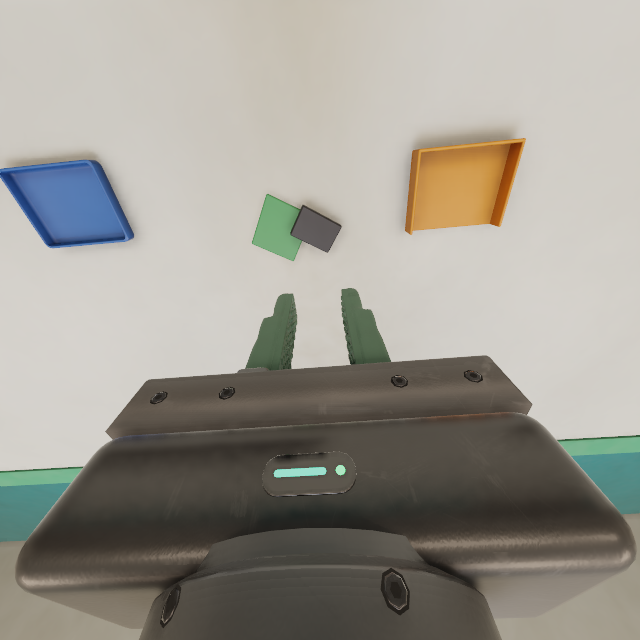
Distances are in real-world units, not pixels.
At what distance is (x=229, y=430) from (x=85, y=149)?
0.35 meters

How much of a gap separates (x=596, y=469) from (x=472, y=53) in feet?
10.80

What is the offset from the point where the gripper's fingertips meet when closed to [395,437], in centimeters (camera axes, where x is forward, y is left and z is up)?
(-10.8, -1.8, -3.7)

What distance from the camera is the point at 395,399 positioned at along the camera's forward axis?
0.213 feet

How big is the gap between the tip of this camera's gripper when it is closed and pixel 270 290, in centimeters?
18.3

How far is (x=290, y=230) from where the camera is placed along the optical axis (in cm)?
28.7

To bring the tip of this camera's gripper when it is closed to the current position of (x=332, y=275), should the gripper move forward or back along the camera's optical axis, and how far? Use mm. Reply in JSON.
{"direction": "forward", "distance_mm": 157}

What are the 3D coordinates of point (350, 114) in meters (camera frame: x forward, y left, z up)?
(0.234, -0.029, 0.197)

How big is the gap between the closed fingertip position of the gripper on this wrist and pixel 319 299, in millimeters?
177

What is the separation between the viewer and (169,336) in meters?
0.37

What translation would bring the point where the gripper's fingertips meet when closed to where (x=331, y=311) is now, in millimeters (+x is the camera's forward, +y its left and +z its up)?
(186, -17, 2)

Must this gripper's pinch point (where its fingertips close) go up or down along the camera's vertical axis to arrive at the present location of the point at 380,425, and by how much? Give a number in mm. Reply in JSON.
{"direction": "down", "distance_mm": 36}

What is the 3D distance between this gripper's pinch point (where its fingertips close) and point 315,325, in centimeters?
19.9

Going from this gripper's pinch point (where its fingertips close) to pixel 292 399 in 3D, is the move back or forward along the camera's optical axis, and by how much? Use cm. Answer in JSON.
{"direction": "back", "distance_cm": 9.6}

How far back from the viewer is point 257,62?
0.706 ft

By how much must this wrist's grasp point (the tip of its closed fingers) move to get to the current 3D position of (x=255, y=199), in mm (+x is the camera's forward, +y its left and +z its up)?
(109, 71, 124)

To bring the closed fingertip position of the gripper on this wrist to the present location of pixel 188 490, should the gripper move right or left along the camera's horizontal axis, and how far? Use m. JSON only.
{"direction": "left", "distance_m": 0.026}

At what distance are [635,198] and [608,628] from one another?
12.236ft

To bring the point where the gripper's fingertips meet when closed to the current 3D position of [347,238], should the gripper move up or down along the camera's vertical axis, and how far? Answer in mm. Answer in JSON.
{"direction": "up", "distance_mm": 88}

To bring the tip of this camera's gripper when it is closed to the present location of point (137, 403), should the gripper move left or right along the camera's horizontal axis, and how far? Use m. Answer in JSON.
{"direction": "left", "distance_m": 0.053}
